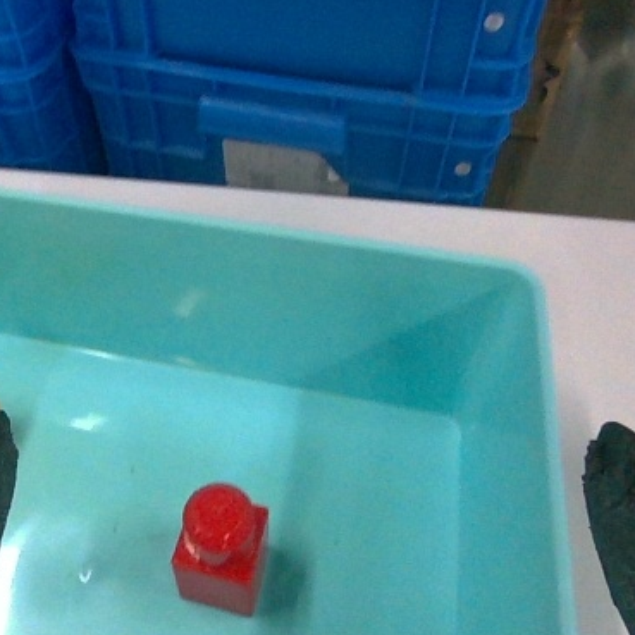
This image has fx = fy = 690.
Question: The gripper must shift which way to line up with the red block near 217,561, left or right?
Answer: left

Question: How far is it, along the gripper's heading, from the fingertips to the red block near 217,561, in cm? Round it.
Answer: 9

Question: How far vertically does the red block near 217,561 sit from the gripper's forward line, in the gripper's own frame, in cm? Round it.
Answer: down: 14

